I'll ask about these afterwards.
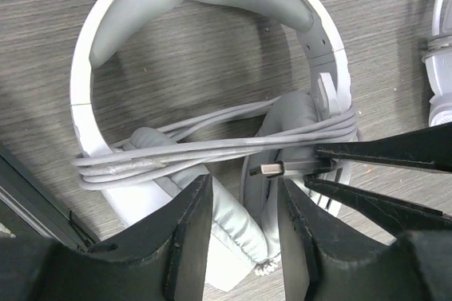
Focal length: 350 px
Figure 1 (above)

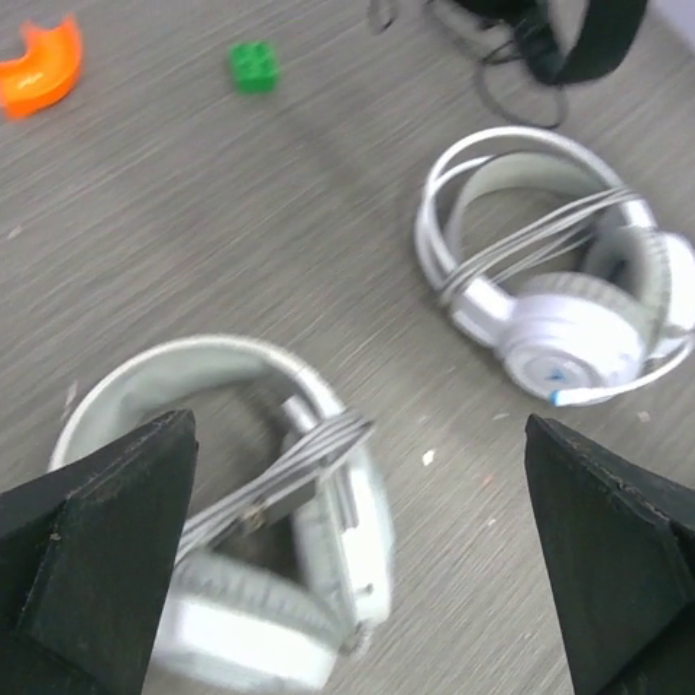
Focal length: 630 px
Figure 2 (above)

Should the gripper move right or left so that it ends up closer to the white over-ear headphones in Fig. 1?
left

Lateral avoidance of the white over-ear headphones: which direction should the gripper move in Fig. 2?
left

